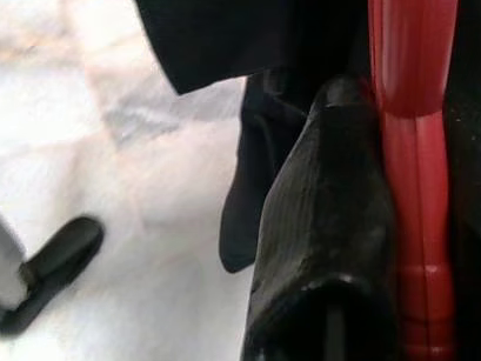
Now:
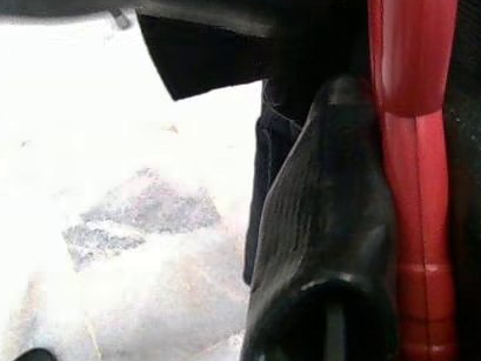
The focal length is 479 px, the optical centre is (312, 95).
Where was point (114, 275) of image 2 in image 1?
[152, 157]
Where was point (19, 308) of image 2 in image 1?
[67, 181]
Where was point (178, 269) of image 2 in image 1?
[211, 154]
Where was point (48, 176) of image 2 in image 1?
[88, 65]
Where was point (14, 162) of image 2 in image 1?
[56, 51]
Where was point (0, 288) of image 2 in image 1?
[50, 163]
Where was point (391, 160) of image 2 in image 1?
on the gripper
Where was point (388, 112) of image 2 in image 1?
on the gripper
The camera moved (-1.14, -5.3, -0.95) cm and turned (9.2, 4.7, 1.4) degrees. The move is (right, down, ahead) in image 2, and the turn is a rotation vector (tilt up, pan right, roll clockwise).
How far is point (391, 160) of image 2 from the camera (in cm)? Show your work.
Match in image 1: it moves with the camera, so can't triangulate
Depth by eye ≈ 6.0 cm
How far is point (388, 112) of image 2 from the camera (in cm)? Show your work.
Match in image 1: it moves with the camera, so can't triangulate
Depth by eye ≈ 6.1 cm
